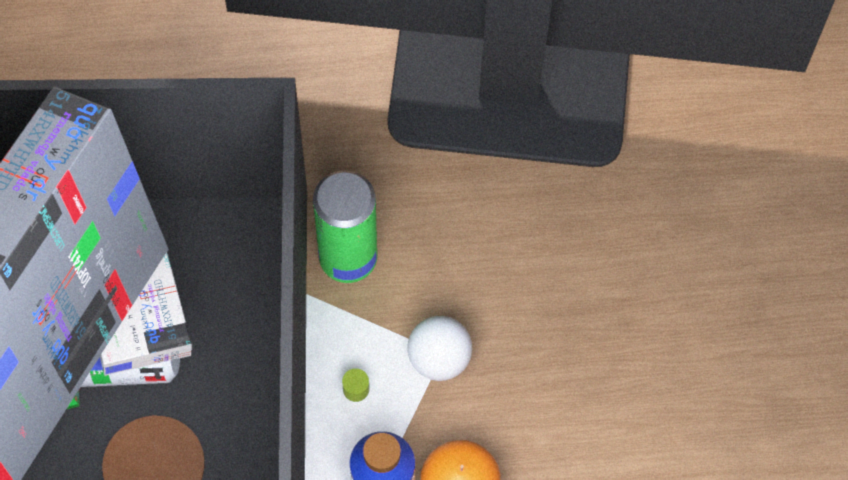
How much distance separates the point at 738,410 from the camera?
1.66 m

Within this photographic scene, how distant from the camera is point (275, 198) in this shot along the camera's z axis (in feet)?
5.70

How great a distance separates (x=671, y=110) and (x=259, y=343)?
1.464ft

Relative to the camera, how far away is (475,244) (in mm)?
1724

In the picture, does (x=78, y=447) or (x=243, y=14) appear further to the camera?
(x=243, y=14)

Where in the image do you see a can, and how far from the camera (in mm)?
[346, 226], 1587 mm

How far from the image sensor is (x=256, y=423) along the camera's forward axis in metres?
1.65

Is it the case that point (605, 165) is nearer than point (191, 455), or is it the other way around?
point (191, 455)

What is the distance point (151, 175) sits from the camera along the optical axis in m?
1.69

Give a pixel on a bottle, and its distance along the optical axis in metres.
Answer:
(382, 458), 1.529 metres

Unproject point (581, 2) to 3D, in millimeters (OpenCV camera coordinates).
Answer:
(137, -206, 1643)

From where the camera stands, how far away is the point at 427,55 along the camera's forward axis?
178.9 cm

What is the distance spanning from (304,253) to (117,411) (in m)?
0.21

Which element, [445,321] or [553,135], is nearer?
[445,321]

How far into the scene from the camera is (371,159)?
1.76 metres

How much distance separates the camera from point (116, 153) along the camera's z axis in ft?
4.69

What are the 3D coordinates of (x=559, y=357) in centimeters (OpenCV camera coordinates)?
(12.0, 10.4, 168.2)

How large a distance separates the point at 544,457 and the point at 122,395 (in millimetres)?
373

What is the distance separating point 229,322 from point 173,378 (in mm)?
71
